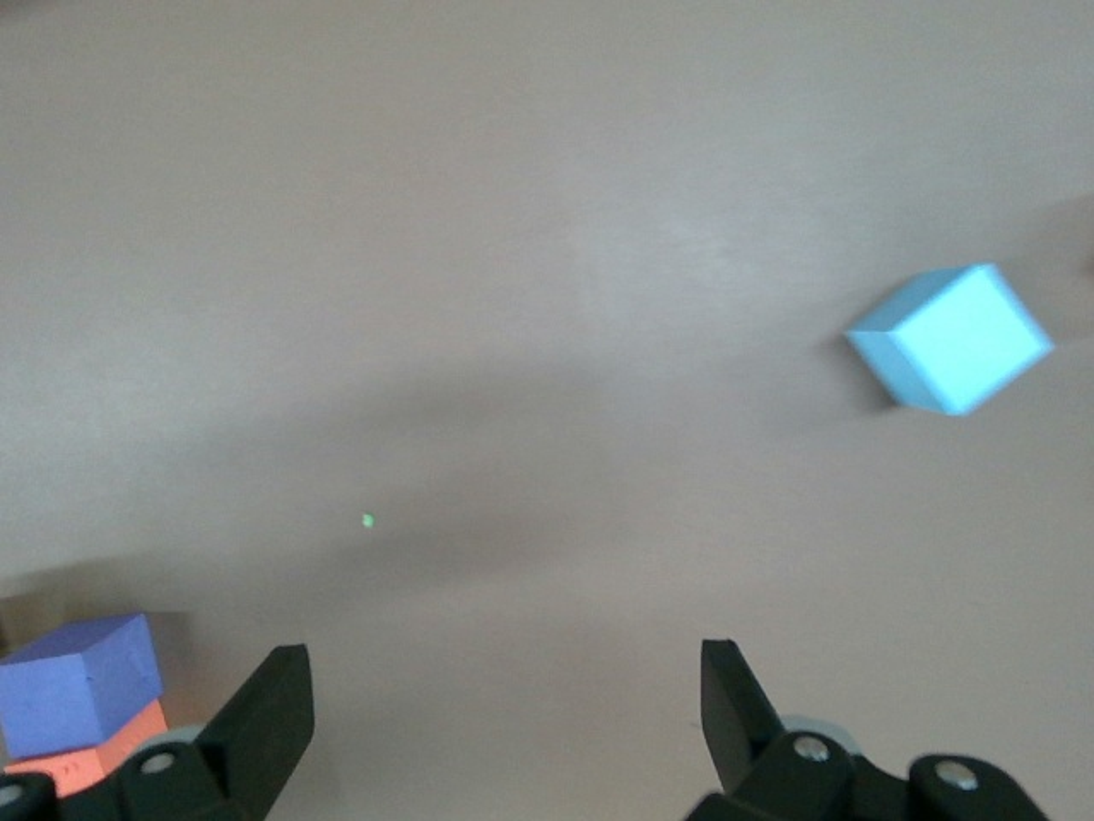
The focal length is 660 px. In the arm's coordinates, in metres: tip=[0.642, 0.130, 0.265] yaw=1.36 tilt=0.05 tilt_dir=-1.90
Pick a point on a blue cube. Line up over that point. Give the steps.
Blue cube: at (951, 337)
Spot straight below the gripper: (549, 460)
Offset right in the picture ≈ 0.221 m
Offset up in the picture ≈ 0.076 m
Picture right, in the arm's axes = (cos(yaw), sin(yaw)) = (cos(1.36), sin(1.36)) = (0.209, 0.978)
Picture up, in the arm's axes = (-sin(yaw), cos(yaw)) = (-0.978, 0.209)
Move = offset right * picture right + offset up * picture up = 0.221 * (0.209, 0.978) + 0.076 * (-0.978, 0.209) = (-0.028, 0.232) m
New position = tip + move = (0.642, 0.130) + (-0.028, 0.232) = (0.614, 0.362) m
Distance to move = sqrt((-0.028)^2 + 0.232^2) = 0.234 m
Lined up to begin with (within 0.02 m)? 0.234 >= 0.02, so no
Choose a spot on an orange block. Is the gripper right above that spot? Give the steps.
Orange block: at (74, 770)
Spot straight below the gripper: (549, 460)
Offset right in the picture ≈ -0.285 m
Offset up in the picture ≈ -0.175 m
Picture right, in the arm's axes = (cos(yaw), sin(yaw)) = (cos(1.36), sin(1.36)) = (0.209, 0.978)
Picture up, in the arm's axes = (-sin(yaw), cos(yaw)) = (-0.978, 0.209)
Move = offset right * picture right + offset up * picture up = -0.285 * (0.209, 0.978) + (-0.175) * (-0.978, 0.209) = (0.112, -0.315) m
New position = tip + move = (0.642, 0.130) + (0.112, -0.315) = (0.754, -0.185) m
Distance to move = sqrt(0.112^2 + (-0.315)^2) = 0.334 m
Lined up (within 0.02 m)? 0.334 >= 0.02, so no
